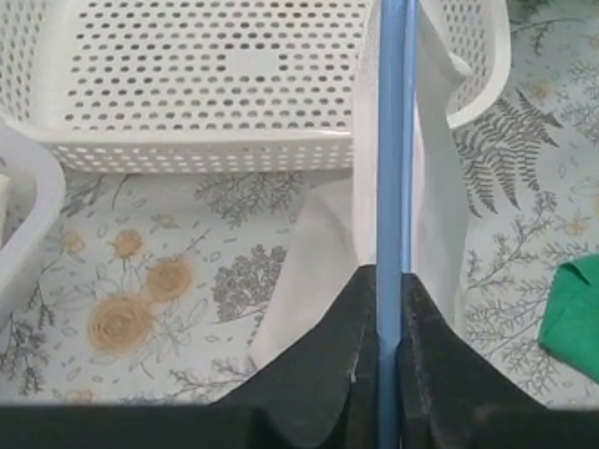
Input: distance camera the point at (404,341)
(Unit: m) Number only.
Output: 0.101
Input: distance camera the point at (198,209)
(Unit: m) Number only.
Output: 0.509
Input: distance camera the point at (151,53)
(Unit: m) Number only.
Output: 0.561
